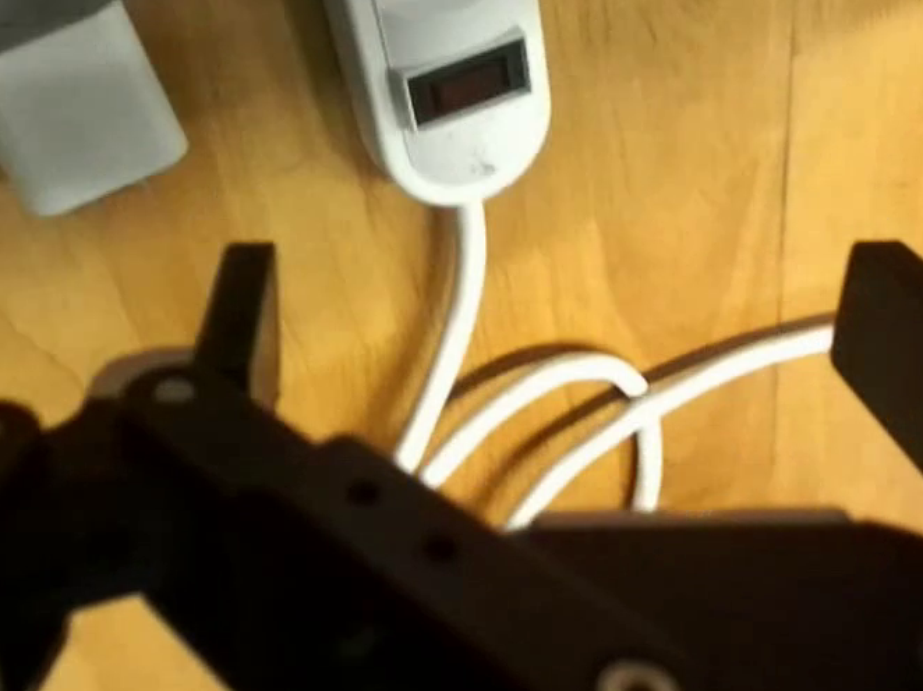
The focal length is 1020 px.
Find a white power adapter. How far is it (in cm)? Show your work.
Location: (80, 113)
Endpoints: (34, 36), (106, 195)
Span in the image = √((106 - 34)² + (195 - 36)²) = 175 px
Real span ≈ 4.0 cm
Depth = focal length × real span / span in the image = 1020 × 4.0 / 175 = 23.3 cm
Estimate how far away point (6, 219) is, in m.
0.270
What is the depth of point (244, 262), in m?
0.143
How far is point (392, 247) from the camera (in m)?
0.316
